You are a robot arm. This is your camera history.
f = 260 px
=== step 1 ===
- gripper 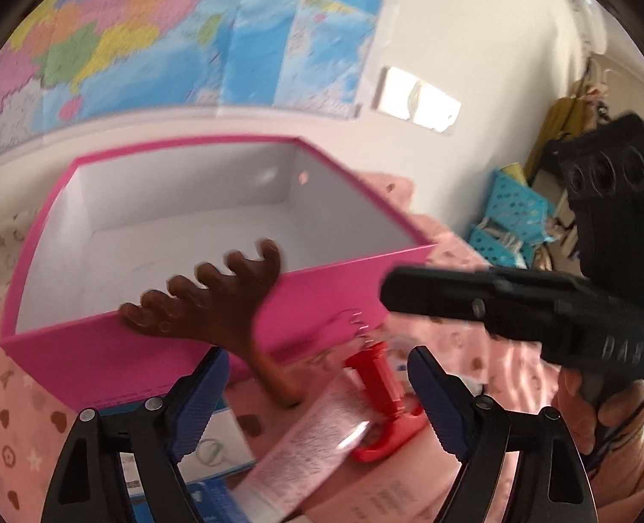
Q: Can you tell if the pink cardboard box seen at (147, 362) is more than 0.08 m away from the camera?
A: yep
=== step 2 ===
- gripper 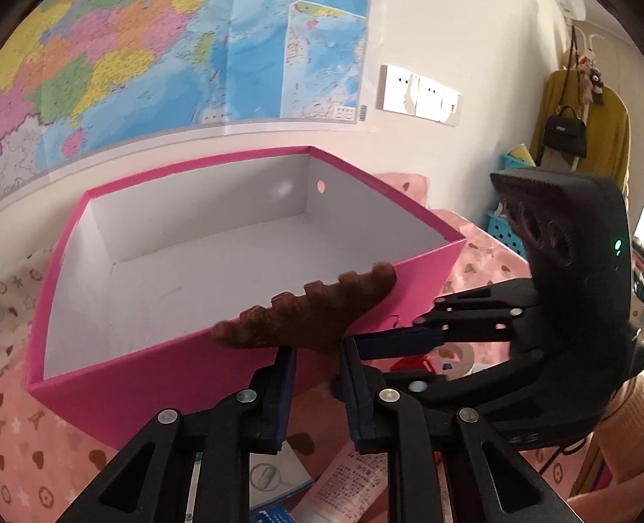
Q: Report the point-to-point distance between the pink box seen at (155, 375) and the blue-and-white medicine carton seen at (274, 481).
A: 0.100 m
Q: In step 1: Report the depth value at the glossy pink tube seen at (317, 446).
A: 0.137 m
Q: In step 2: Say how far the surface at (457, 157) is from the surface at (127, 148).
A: 0.657 m
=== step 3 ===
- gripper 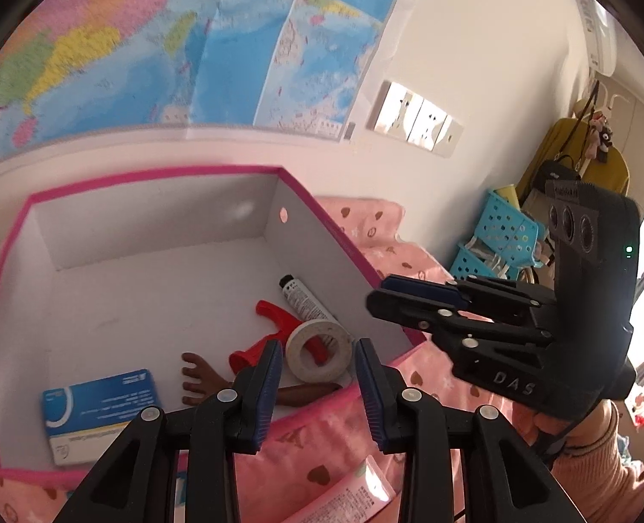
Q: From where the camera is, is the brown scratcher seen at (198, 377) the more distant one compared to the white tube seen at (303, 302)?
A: nope
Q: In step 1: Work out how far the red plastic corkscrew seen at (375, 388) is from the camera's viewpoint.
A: 0.173 m
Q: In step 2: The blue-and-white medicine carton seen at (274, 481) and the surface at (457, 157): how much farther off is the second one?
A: 0.431 m
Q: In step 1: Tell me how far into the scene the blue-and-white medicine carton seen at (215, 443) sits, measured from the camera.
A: 0.131 m
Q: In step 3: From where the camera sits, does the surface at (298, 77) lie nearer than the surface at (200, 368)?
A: nope
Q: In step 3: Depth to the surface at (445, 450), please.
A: 0.049 m
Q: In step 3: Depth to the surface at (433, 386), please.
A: 0.256 m
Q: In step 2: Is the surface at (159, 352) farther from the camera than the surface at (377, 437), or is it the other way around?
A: the surface at (159, 352)
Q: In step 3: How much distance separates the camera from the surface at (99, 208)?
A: 0.192 m
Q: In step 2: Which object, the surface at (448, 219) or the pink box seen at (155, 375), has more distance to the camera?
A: the surface at (448, 219)
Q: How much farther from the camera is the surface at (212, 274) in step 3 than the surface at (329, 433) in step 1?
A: 0.129 m
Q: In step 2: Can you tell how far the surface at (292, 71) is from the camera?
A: 0.280 m
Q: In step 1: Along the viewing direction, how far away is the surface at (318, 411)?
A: 0.162 m
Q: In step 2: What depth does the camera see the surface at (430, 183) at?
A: 0.553 m
